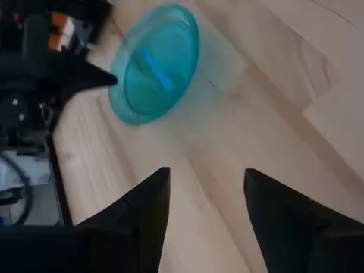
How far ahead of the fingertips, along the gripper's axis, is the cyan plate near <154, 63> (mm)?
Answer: About 266 mm along the axis.
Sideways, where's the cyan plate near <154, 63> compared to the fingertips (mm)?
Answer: Best guess: 62 mm left.
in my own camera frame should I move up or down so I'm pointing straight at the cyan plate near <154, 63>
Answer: Shift up.
